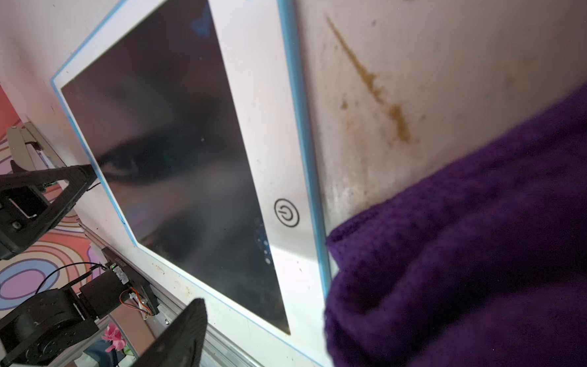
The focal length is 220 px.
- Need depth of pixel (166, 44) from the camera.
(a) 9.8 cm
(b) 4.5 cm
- a
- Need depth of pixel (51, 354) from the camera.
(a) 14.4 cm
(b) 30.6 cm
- b
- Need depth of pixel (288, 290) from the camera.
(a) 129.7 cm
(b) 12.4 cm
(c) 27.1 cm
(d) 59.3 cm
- b
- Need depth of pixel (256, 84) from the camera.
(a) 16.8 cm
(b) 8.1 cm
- b
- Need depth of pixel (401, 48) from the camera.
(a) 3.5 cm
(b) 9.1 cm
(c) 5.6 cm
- c
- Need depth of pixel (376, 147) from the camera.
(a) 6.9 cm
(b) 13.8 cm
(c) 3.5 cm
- a
